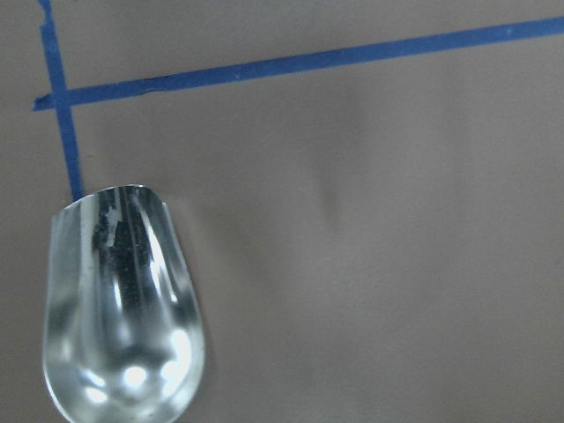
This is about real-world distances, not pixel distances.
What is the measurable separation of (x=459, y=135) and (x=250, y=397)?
229 mm

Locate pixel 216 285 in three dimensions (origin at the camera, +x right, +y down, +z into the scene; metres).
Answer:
(-0.046, 0.052, 0.278)

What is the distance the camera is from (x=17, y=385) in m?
0.29

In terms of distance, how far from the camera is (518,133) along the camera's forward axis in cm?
26.5

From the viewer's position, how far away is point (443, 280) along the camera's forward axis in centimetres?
27.9

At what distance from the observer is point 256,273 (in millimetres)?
278

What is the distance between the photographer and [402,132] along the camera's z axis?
0.26m

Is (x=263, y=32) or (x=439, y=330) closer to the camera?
(x=263, y=32)

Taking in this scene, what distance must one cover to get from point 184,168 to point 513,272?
9.17 inches

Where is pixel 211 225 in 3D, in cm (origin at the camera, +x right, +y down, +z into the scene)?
(-4.8, 1.0, 27.3)

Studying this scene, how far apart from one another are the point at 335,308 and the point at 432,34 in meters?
0.19

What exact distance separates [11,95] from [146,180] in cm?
10.1

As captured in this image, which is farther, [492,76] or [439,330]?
[439,330]

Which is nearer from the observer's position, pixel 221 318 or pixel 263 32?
pixel 263 32

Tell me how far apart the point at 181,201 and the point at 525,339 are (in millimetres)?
257

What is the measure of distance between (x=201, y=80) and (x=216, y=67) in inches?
0.50

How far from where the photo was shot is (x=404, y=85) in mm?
260

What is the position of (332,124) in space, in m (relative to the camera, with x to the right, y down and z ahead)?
(0.032, -0.055, 0.264)

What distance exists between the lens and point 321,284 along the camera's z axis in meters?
0.28

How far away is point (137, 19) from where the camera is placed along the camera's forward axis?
0.833 feet

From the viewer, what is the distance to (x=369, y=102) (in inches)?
10.30
